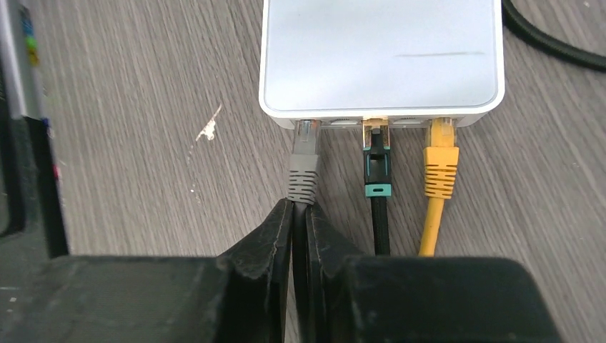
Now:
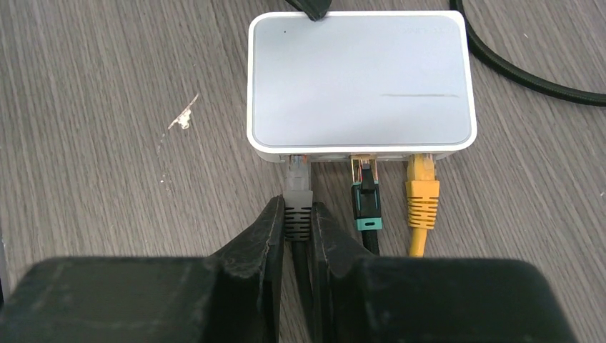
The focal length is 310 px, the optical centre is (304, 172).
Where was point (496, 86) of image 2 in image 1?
[545, 70]
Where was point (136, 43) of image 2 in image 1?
[165, 60]
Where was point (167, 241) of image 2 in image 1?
[199, 246]
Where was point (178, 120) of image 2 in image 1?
[204, 131]
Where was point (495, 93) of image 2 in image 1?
[544, 79]
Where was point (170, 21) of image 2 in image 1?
[194, 36]
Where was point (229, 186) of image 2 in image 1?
[252, 194]
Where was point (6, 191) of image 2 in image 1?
[71, 202]
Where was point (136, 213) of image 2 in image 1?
[171, 220]
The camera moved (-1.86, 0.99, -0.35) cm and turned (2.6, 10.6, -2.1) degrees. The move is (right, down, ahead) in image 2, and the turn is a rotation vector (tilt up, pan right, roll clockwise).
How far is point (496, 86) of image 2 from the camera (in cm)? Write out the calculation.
Same point in image 1: (545, 70)
Lens distortion: small
With the camera's turn undone = (545, 70) rotated by (-2.6, -10.6, 2.1) degrees = (464, 103)
Shift in x = 464 − 496 = -32 px
Pixels from centre = 464 − 304 = 160 px
Depth = (focal length × move right − pixels from centre × move ahead) ÷ shift = (310 × (-1.86) − 160 × (-0.35)) ÷ (-32) = (-576.6 − (-56)) ÷ (-32) = -520.6 ÷ (-32) = 16.3 cm
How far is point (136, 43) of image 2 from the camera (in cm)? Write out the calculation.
Same point in image 1: (165, 60)
Lens distortion: small
With the camera's turn undone = (165, 60) rotated by (-2.6, -10.6, 2.1) degrees = (97, 58)
Shift in x = 97 − 136 = -39 px
Pixels from centre = 97 − 304 = -207 px
Depth = (focal length × move right − pixels from centre × move ahead) ÷ shift = (310 × (-1.86) − (-207) × (-0.35)) ÷ (-39) = (-576.6 − 72.45) ÷ (-39) = -649.05 ÷ (-39) = 16.6 cm
